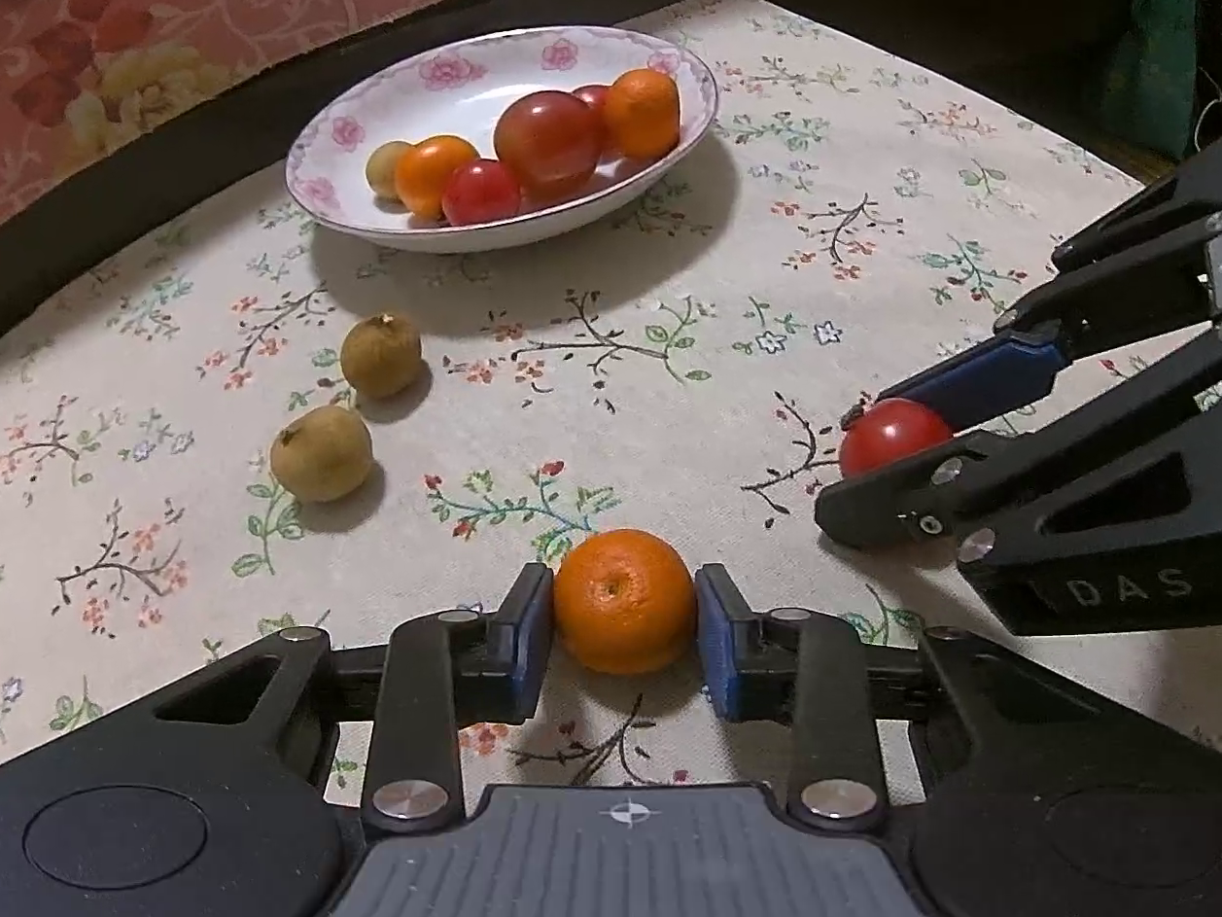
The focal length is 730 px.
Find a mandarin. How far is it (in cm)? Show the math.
Pixel: (625, 600)
Edge pixels: (624, 529), (624, 676)
Size in the image = 676 - 529 = 147 px
Physical size: about 2.9 cm
Distance from the camera = focal length * physical size / size in the image = 730 * 2.9 / 147 = 14.4 cm
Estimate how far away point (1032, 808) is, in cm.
5.2
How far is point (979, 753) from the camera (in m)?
0.06
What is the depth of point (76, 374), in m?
0.23
